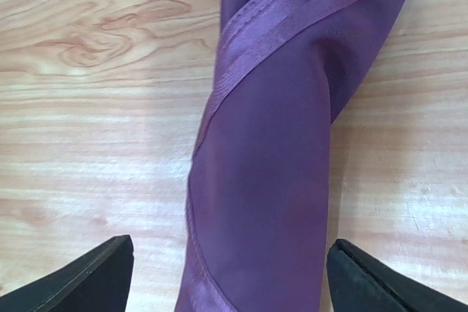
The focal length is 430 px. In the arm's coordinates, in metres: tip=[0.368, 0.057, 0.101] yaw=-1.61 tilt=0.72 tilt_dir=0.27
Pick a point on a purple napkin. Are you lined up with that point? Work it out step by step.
Purple napkin: pixel (309, 12)
Spot straight below the gripper: (248, 221)
Error right in the picture ≈ 0.022 m
Error up in the picture ≈ 0.084 m
Picture right, in the arm's axes = (cos(yaw), sin(yaw)) = (cos(-1.61), sin(-1.61)) = (-0.039, -0.999)
Picture up, in the arm's axes = (-sin(yaw), cos(yaw)) = (0.999, -0.039)
Move = error right × picture right + error up × picture up = 0.022 × (-0.039, -0.999) + 0.084 × (0.999, -0.039) = (0.083, -0.025) m
Goal = tip + move = (0.368, 0.057) + (0.083, -0.025) = (0.451, 0.032) m
Distance to move = √(0.083² + (-0.025)²) = 0.087 m
Lined up (within 0.02 m)? 0.087 ≥ 0.02, so no
